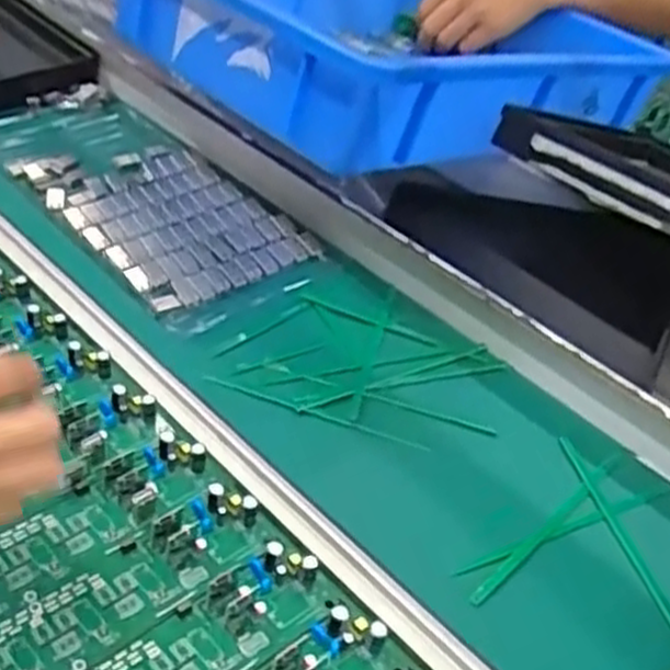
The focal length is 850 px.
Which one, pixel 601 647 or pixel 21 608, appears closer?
pixel 21 608

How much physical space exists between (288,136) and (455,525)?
0.933ft

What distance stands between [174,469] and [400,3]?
2.067ft

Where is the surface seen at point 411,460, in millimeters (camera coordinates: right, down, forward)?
(44, 76, 515)

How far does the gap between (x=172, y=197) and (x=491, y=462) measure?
33.2 cm

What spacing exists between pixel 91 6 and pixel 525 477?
646 millimetres

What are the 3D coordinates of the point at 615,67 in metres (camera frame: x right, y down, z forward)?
(0.212, -0.203, 0.734)

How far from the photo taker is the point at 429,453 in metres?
0.52

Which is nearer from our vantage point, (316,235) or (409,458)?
(409,458)

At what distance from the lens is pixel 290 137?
594 millimetres

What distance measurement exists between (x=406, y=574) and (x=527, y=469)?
113 mm

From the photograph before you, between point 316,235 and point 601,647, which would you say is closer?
point 601,647

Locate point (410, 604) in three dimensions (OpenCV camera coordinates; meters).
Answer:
(0.039, 0.140, 0.438)

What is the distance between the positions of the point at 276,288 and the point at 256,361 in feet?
0.25

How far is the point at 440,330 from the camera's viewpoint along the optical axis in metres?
0.61

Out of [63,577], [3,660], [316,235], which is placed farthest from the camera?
[316,235]

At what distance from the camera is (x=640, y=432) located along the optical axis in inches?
21.42

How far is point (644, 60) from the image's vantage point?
757mm

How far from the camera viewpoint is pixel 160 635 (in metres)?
0.40

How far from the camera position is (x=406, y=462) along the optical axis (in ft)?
1.68

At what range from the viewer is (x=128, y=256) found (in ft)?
1.97

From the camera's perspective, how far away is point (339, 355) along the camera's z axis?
1.884 feet

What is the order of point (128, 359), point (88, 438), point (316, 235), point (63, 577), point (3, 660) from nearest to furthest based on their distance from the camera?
point (3, 660) → point (63, 577) → point (88, 438) → point (128, 359) → point (316, 235)
